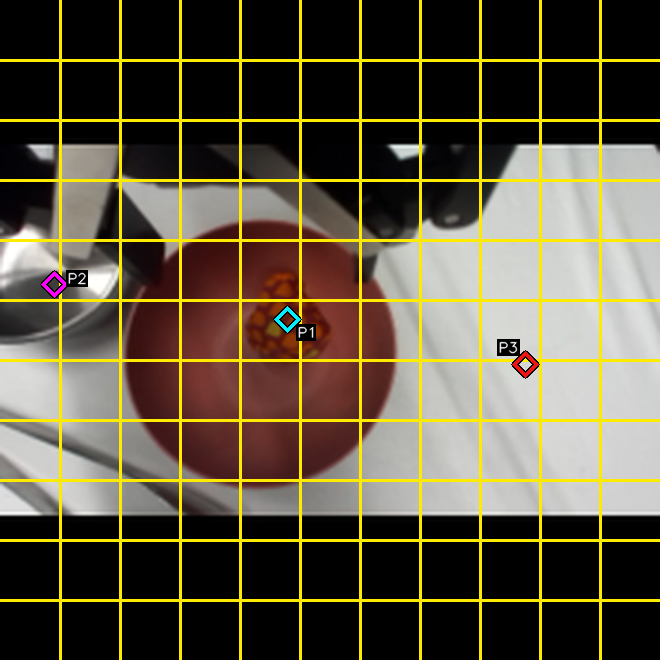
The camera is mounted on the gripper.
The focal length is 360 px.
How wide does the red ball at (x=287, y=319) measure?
0.058 meters
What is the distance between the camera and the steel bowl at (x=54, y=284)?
0.278 meters
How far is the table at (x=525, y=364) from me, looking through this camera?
0.308 meters
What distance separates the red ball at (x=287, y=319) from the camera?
0.277 meters
